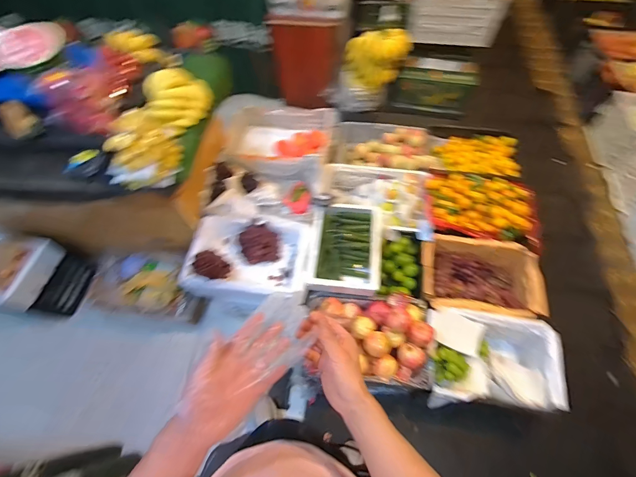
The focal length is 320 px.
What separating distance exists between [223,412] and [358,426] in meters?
0.19

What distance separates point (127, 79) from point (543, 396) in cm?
204.9

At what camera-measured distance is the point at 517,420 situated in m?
1.36

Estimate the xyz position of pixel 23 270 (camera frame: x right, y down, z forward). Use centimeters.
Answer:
(-145.7, 16.0, 156.4)

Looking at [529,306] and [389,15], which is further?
[389,15]

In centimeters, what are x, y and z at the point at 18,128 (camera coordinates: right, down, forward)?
(-104.9, -38.5, 110.8)

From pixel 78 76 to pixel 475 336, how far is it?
5.767 ft

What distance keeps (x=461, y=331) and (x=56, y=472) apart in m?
1.60

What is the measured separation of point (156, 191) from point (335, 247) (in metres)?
0.74

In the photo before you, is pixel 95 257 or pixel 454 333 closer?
pixel 454 333

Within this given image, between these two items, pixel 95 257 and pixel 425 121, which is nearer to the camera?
pixel 95 257

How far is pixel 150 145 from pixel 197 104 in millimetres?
296

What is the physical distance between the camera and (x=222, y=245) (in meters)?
1.46

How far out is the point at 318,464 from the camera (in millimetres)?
478

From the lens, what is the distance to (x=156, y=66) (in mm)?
1453

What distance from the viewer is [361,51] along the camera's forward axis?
2003mm

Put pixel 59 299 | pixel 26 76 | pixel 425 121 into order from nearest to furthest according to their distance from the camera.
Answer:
pixel 26 76
pixel 59 299
pixel 425 121

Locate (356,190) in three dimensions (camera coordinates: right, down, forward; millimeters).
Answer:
(213, -266, 1761)

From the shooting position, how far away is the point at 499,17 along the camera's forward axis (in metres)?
2.10

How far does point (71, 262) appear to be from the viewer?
1802mm

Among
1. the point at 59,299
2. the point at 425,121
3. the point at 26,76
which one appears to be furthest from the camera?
the point at 425,121

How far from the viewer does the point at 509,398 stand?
1.23 metres

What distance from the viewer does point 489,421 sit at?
1405 mm
